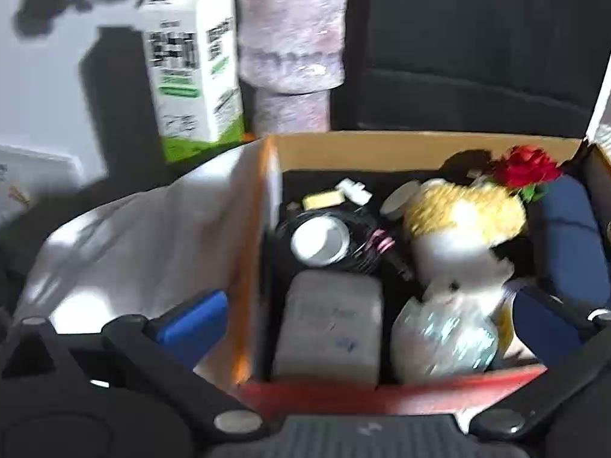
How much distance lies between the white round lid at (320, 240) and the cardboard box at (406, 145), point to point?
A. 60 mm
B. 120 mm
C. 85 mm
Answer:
B. 120 mm
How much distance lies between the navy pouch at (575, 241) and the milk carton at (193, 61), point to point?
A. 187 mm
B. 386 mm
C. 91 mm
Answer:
B. 386 mm
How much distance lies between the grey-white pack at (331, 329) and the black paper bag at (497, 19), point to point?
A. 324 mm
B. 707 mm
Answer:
A. 324 mm
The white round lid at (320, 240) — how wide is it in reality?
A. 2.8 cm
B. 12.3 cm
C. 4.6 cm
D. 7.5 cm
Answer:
C. 4.6 cm
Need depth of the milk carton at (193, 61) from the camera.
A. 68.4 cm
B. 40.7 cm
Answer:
B. 40.7 cm
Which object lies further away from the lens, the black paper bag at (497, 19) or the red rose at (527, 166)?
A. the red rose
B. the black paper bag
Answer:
B. the black paper bag
